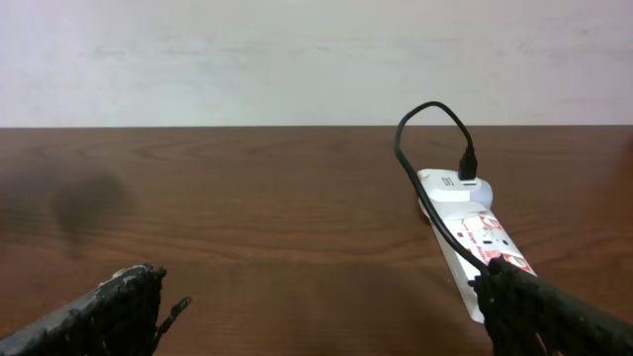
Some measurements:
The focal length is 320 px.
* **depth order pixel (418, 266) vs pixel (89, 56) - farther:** Pixel (89, 56).
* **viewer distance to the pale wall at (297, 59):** 56.3 centimeters.
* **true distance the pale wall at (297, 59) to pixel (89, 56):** 37.3 centimeters.
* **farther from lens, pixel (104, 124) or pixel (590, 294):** Pixel (104, 124).
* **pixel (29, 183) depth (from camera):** 47.7 centimeters.
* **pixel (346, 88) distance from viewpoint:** 58.7 centimeters.
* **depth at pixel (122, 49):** 56.1 centimeters.
